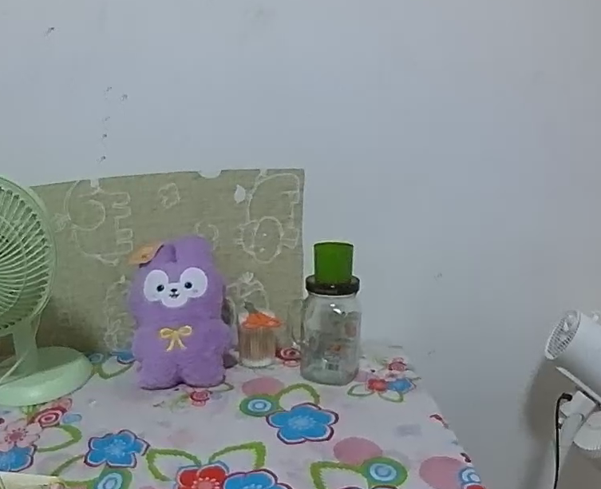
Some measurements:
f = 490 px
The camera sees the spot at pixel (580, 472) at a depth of 909 mm.
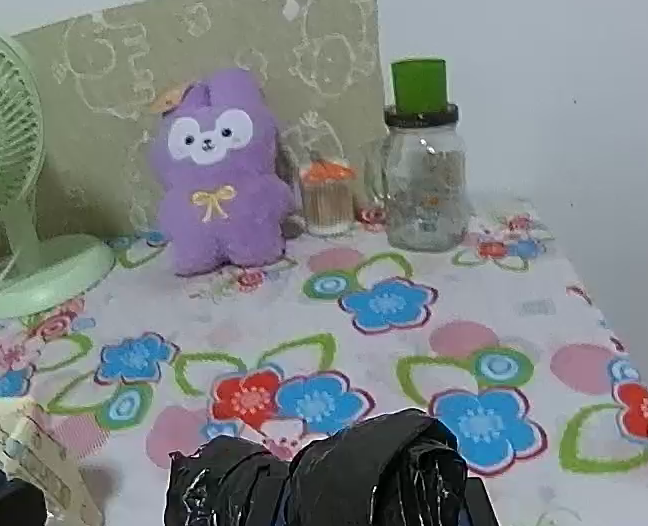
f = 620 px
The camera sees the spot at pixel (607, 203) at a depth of 735 mm.
